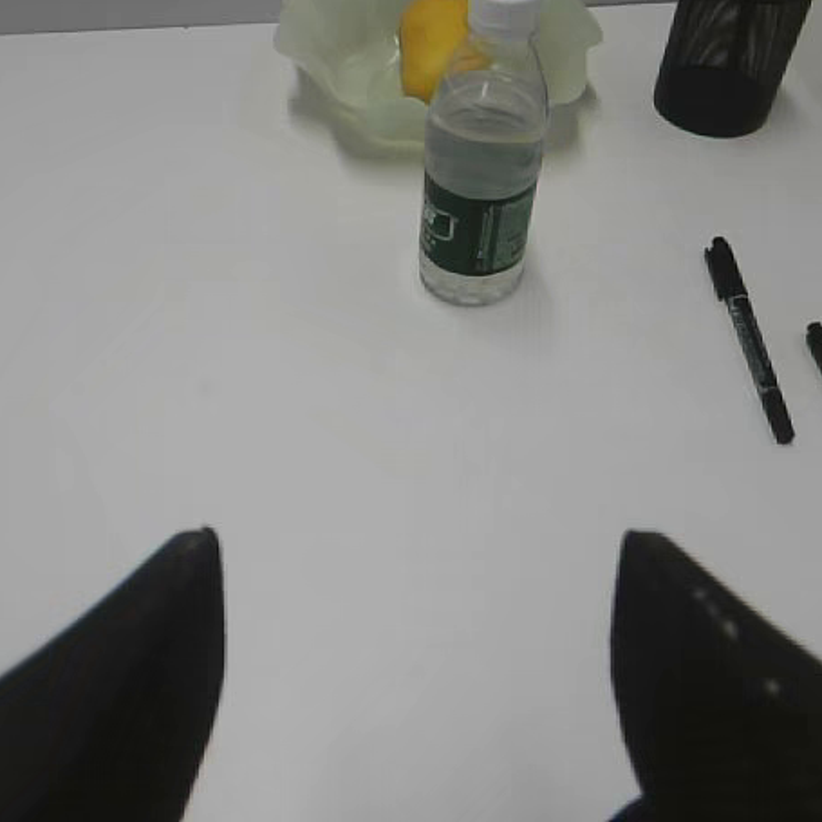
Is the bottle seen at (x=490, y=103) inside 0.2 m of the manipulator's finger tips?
nope

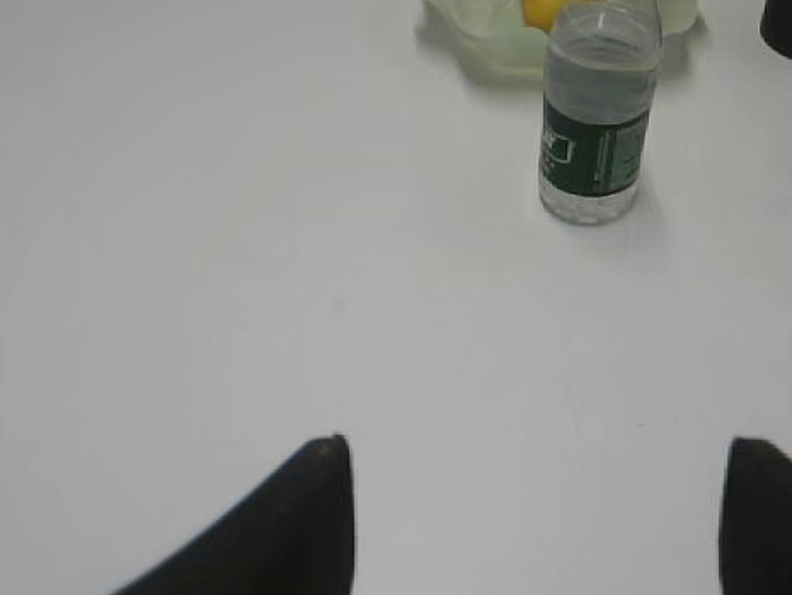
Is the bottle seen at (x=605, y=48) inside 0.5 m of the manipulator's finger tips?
yep

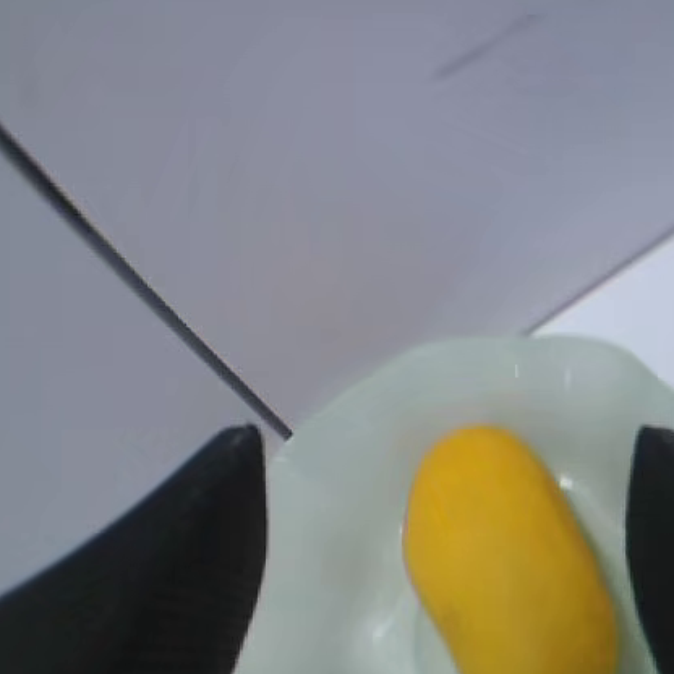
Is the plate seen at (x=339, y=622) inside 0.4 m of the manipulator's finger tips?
yep

